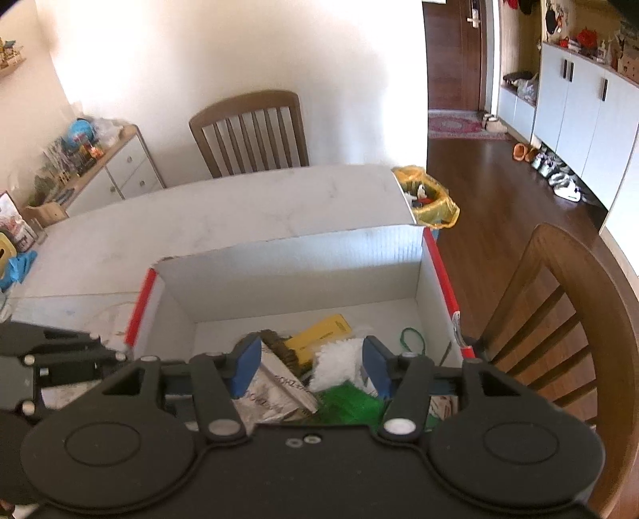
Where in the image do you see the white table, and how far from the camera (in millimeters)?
(224, 208), 511 millimeters

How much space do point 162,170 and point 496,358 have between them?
1524mm

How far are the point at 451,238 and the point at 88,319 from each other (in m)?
1.487

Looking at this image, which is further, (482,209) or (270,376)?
(482,209)

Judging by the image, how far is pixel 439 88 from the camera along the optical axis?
221.0 centimetres

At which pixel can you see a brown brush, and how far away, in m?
[286,351], 0.263 m

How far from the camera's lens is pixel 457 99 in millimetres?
2268

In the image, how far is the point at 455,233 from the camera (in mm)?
1404

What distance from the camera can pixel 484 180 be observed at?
1659 mm

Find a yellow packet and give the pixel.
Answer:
(319,335)

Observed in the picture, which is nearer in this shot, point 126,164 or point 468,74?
point 126,164

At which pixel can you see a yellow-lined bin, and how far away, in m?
(429, 197), 1.191 m

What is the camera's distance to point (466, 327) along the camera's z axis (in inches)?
41.75

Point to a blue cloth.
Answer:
(15, 267)

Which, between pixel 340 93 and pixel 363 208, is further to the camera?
pixel 340 93

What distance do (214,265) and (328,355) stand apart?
0.457 ft

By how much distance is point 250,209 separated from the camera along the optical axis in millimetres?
492

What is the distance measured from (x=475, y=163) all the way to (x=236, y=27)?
5.797 feet

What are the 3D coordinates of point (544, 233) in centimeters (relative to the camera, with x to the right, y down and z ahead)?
(34.8, -5.9, 34.6)

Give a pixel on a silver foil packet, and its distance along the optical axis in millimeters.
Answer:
(276, 391), 230 millimeters

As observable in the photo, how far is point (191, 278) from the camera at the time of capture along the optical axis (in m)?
0.292

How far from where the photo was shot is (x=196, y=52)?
2.821 ft

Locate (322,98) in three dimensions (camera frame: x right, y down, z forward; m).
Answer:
(0.032, -0.695, 1.038)
